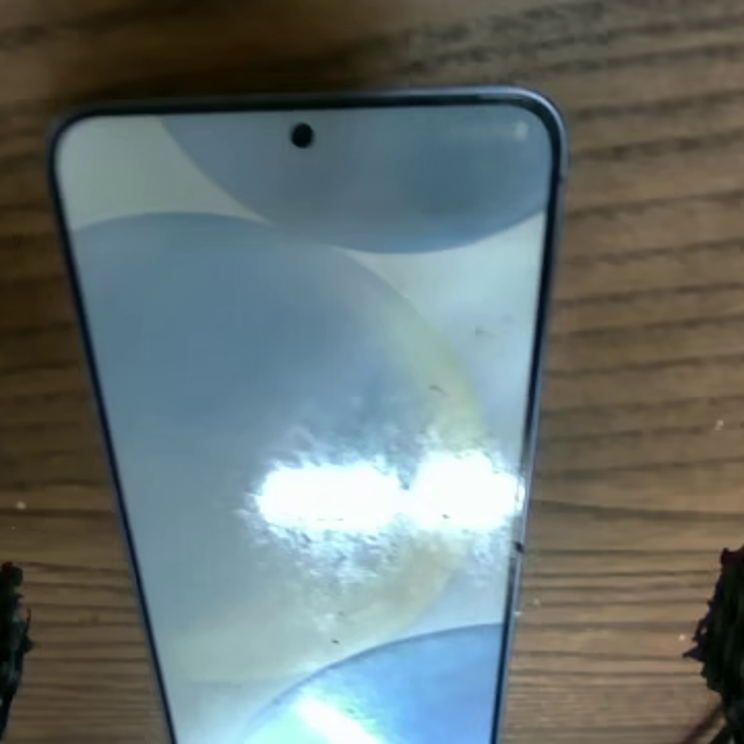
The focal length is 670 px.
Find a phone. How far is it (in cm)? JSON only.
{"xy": [308, 236], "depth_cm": 10.2}
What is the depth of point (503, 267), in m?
0.103
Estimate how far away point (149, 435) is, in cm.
11.7
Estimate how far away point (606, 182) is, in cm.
10.7
